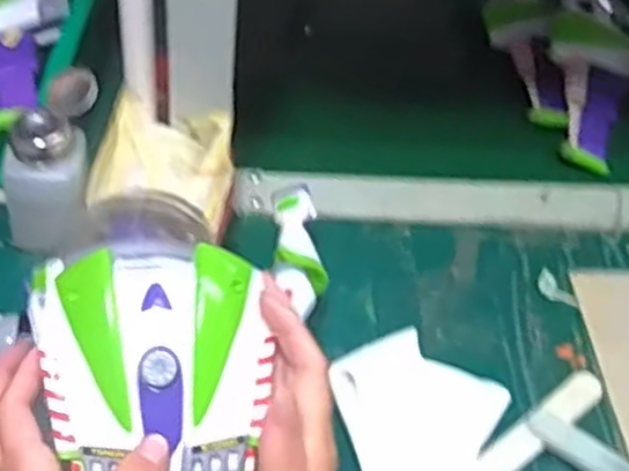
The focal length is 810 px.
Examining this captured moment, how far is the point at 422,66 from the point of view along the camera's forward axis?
3.166 ft

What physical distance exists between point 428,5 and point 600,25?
0.24 metres

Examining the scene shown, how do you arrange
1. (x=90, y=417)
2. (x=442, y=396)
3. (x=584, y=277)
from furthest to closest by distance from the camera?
(x=584, y=277) > (x=442, y=396) > (x=90, y=417)

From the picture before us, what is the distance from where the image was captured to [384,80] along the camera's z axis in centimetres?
98.3

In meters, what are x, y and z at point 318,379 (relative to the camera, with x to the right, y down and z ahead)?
(0.000, 0.062, 0.354)

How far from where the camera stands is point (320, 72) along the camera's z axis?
99.8 centimetres

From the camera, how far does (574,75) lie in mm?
715

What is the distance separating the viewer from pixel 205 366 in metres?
0.36

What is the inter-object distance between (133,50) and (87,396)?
0.790 feet

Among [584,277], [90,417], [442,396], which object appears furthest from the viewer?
[584,277]

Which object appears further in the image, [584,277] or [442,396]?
[584,277]

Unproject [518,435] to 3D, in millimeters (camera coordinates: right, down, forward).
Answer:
(123, 124, 523)

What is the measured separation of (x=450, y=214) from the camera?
631 millimetres

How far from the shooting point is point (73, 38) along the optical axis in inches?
23.44

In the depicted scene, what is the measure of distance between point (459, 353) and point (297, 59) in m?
0.53

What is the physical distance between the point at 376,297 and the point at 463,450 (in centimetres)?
12.5

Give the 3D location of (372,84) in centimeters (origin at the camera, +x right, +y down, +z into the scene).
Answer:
(6.5, -18.0, 98.7)

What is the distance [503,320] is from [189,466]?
30.0cm

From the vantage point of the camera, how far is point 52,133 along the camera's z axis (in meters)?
0.50

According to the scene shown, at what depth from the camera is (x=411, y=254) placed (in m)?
0.61

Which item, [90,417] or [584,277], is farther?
[584,277]
